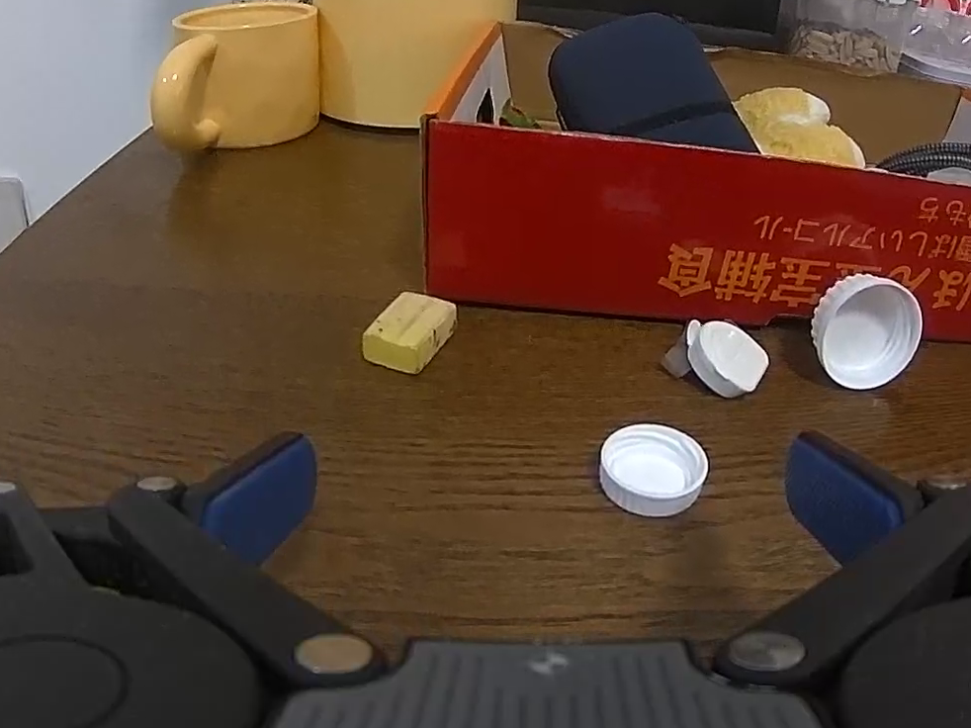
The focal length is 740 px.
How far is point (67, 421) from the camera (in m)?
0.198
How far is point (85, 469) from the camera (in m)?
0.182
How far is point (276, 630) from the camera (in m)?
0.062
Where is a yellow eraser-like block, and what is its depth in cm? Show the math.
Pixel: (416, 325)
Edges: (384, 310), (435, 353)
Size in pixels = √((435 − 384)² + (353 − 310)²) = 67 px
Actual size ≈ 2.4 cm
Distance = focal length × actual size / size in pixels = 740 × 2.4 / 67 = 26.5 cm
